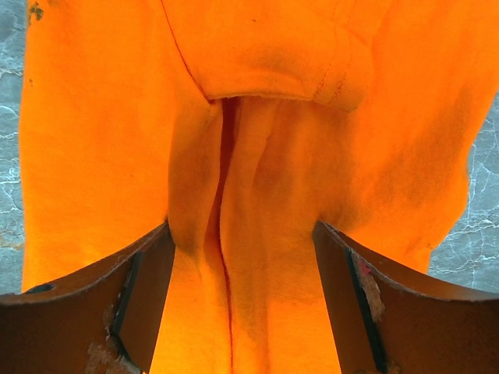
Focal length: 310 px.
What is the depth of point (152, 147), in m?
0.136
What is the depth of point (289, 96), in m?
0.118
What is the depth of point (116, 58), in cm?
12.7
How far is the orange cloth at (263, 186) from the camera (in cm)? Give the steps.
Real span ≈ 20.5 cm
Endpoints: (23, 186), (466, 186)
Span in pixels = 466 − 23 = 443 px
Distance from the camera = focal length × real span / span in pixels = 310 × 20.5 / 443 = 14.3 cm
